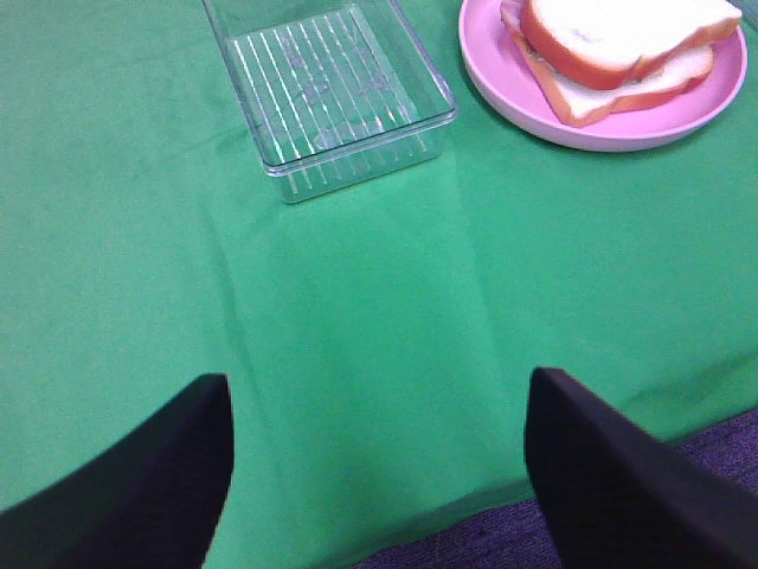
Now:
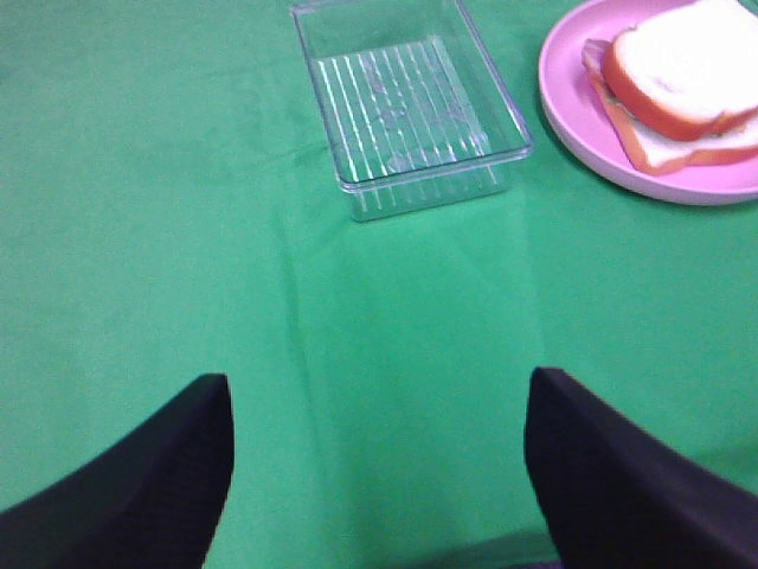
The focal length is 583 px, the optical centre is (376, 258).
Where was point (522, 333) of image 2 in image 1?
[465, 298]
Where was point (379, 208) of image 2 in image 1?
[310, 187]
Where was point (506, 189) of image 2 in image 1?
[436, 155]
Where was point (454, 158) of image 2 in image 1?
[381, 128]
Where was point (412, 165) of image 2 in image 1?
[340, 140]
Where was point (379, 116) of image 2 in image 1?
[301, 92]
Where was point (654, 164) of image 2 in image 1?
[578, 115]
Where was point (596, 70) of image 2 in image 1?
[515, 26]
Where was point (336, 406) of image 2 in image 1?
[285, 394]
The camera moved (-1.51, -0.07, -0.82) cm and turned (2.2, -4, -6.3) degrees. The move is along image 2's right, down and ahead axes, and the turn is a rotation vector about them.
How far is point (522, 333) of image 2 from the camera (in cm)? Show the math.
Match in image 1: (465, 298)
Lens distortion: small
With the camera's turn undone = (465, 298) rotated by (-2.2, 4, 6.3) degrees = (501, 333)
Parallax in x = 501 − 522 = -21 px
Pixels from centre = 501 − 376 = 125 px
Depth = (focal length × move right − pixels from centre × move ahead) ÷ parallax = (583 × (-1.51) − 125 × (-0.82)) ÷ (-21) = (-880.33 − (-102.5)) ÷ (-21) = -777.83 ÷ (-21) = 37.0 cm
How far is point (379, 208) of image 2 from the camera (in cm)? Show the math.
Match in image 1: (310, 187)
Lens distortion: small
With the camera's turn undone = (310, 187) rotated by (-2.2, 4, 6.3) degrees = (358, 205)
Parallax in x = 358 − 379 = -21 px
Pixels from centre = 358 − 376 = -18 px
Depth = (focal length × move right − pixels from centre × move ahead) ÷ parallax = (583 × (-1.51) − (-18) × (-0.82)) ÷ (-21) = (-880.33 − 14.76) ÷ (-21) = -895.09 ÷ (-21) = 42.6 cm
